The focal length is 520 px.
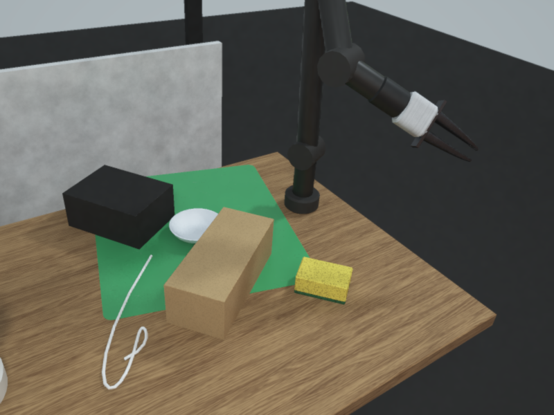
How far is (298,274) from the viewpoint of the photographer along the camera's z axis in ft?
2.951

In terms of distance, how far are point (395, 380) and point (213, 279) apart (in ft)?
1.037

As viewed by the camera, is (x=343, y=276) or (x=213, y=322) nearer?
(x=213, y=322)

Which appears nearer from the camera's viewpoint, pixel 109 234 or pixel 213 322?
pixel 213 322

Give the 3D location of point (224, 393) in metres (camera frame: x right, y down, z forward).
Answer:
(-0.075, 0.264, 0.737)

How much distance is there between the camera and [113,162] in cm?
144.9

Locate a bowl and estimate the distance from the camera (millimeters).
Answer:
(191, 224), 1057 millimeters

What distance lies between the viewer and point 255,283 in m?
0.931

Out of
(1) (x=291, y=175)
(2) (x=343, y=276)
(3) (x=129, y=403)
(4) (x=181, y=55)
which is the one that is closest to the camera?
(3) (x=129, y=403)

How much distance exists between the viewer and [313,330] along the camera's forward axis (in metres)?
0.847

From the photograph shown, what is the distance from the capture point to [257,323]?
85.2 cm

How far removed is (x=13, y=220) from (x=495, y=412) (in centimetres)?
161.6

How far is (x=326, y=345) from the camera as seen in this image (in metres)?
0.822

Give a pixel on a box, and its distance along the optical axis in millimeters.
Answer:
(219, 272), 824 millimeters

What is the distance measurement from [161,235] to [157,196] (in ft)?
0.268

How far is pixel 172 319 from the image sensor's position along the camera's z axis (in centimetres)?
83.1

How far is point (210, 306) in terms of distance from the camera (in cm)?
78.6

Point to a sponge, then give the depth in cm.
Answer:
(323,280), 89.0 cm

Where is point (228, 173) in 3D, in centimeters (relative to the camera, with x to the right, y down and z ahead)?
(-11.5, -8.0, 124.2)

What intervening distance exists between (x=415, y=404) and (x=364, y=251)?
976mm
